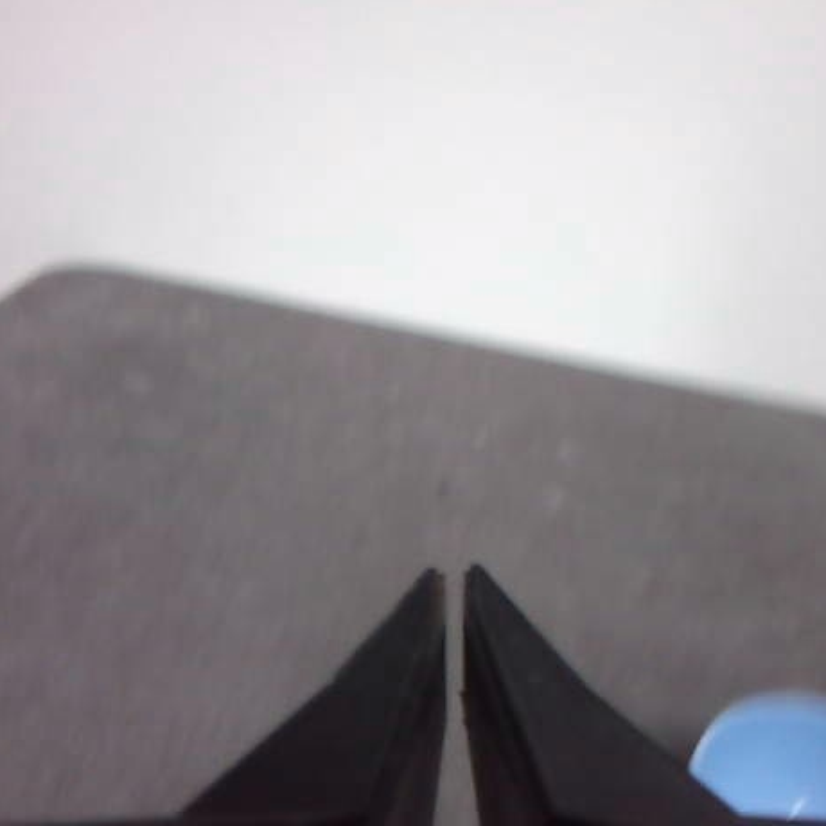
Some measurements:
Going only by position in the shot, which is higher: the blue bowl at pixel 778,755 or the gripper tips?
In the shot, the gripper tips appear higher than the blue bowl at pixel 778,755.
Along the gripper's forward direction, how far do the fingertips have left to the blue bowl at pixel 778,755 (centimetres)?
Looks like 14.4 centimetres.
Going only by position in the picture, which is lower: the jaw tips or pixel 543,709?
Pixel 543,709 is lower in the picture.
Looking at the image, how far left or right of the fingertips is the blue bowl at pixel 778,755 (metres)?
Estimate: 0.124 metres right.
